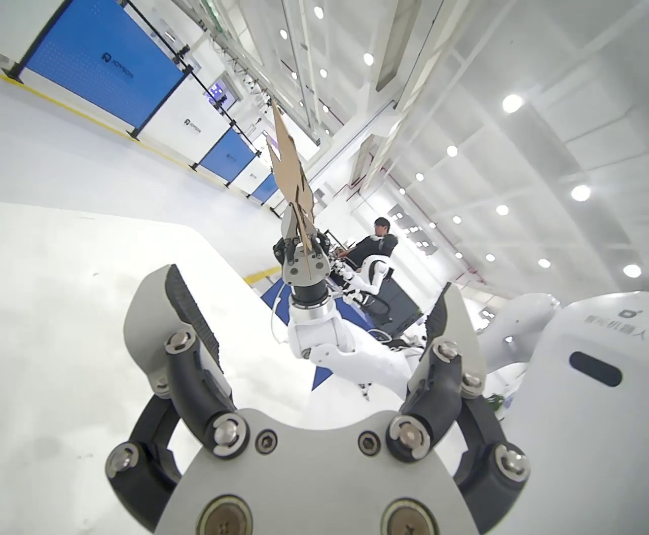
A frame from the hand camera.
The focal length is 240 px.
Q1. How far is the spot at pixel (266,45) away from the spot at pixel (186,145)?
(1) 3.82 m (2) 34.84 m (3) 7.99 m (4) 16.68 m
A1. (1) 3.82 m

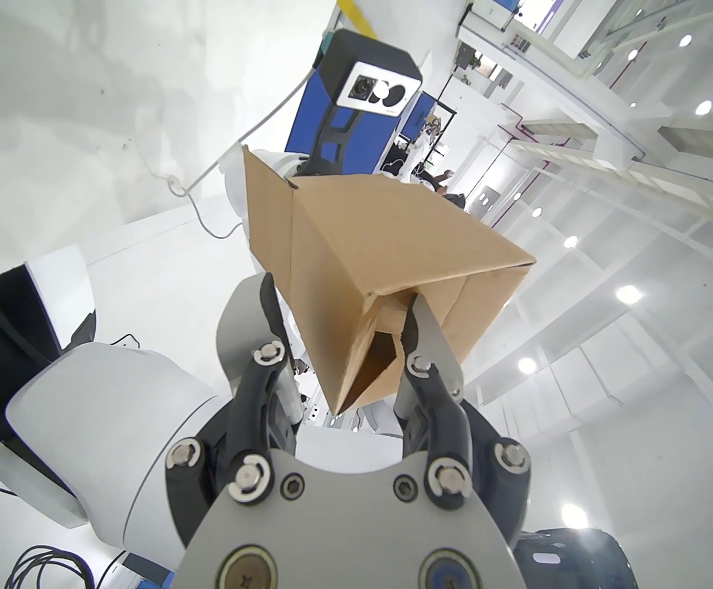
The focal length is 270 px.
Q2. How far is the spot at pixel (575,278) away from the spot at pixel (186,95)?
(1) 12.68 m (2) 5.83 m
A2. (2) 5.83 m

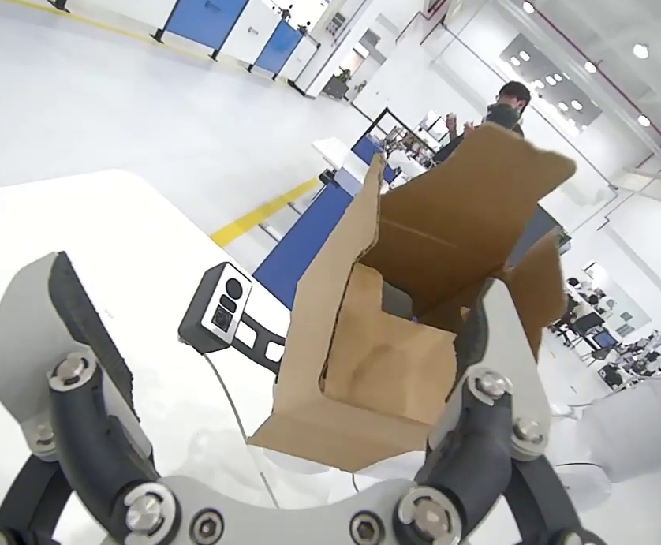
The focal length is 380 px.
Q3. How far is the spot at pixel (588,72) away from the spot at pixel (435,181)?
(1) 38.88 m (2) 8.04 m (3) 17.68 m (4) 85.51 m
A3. (2) 8.04 m

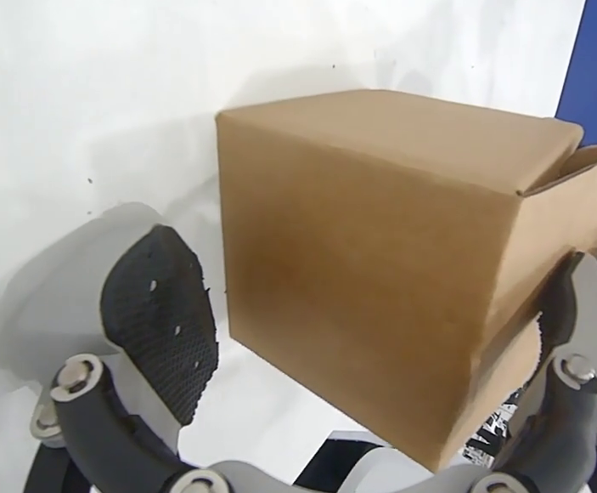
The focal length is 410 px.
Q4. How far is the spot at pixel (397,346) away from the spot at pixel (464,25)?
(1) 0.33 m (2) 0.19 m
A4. (2) 0.19 m

